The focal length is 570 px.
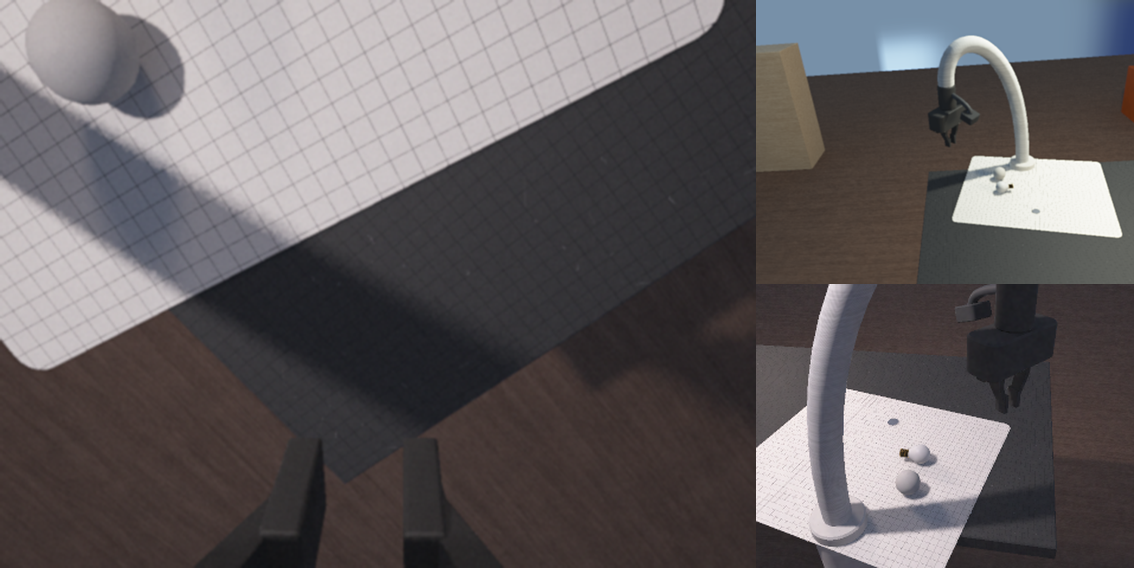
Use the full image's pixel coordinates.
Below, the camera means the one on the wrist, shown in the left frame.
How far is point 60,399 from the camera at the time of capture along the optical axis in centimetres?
120.9

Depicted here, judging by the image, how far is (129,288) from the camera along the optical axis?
0.30 meters

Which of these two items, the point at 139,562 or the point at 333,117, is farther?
the point at 139,562

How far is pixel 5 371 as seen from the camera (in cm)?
119.7

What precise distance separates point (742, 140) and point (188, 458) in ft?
4.02

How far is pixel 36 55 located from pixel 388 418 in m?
0.24

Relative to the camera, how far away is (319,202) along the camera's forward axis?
27.6cm

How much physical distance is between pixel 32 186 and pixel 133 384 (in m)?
0.99

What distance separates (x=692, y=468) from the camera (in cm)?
113.8

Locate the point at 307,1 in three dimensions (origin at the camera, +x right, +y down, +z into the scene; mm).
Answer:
(-30, -121, 245)

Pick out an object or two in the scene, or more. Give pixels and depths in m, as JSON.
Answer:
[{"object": "ball", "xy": [81, 50], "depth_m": 0.221}]

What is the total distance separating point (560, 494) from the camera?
1.19 m

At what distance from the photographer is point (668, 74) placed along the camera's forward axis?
9.63 inches

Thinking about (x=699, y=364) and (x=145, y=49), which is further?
(x=699, y=364)

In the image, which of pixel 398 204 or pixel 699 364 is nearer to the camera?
pixel 398 204

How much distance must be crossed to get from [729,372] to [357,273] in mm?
1030

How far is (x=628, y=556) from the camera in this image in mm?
1231

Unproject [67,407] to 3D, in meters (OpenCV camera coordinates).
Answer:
(-0.664, 0.264, 1.216)
